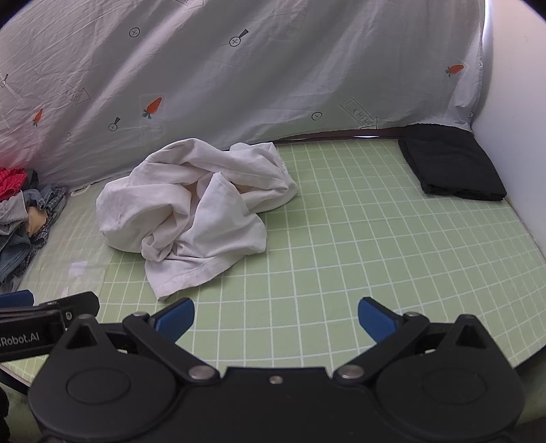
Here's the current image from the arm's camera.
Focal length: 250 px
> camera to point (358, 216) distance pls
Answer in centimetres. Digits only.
46.1
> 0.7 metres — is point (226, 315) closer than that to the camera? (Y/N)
Y.
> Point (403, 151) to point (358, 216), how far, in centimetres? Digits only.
29.5
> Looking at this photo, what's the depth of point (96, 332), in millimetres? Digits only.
65
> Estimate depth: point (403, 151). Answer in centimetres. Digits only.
59.6
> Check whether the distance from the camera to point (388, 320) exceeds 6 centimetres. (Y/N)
Y.
